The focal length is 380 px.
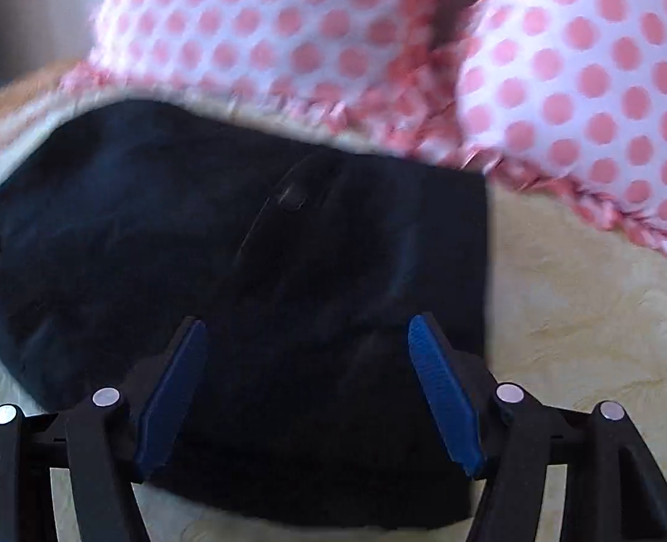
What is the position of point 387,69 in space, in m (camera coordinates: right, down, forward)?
(0.054, -0.187, 0.315)

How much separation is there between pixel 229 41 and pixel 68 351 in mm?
322

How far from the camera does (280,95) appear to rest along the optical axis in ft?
1.102

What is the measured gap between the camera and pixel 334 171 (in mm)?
225

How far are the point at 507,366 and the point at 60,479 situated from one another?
0.217 metres

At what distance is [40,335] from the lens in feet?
0.442

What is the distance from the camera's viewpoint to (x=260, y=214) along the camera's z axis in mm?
187

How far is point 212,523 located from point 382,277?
5.10 inches

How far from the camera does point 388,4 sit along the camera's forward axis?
0.286m

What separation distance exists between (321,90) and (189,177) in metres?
0.182

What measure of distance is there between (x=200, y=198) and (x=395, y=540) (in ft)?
0.627

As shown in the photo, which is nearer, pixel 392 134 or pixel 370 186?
pixel 370 186

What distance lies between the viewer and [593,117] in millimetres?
248

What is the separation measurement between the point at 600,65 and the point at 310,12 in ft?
0.878

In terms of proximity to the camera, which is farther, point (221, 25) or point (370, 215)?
point (221, 25)

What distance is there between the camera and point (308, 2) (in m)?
0.285

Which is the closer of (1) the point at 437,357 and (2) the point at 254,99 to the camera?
(1) the point at 437,357

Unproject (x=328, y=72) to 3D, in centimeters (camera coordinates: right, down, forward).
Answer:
(-0.3, -18.3, 31.6)

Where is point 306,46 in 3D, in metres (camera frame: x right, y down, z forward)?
(-0.023, -0.208, 0.305)

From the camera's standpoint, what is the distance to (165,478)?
11.3 cm

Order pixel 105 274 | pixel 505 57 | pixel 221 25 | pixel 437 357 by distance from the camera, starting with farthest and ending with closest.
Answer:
pixel 221 25 → pixel 505 57 → pixel 105 274 → pixel 437 357

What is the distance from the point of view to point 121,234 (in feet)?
0.577

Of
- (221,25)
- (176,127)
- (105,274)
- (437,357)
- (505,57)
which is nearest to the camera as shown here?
(437,357)
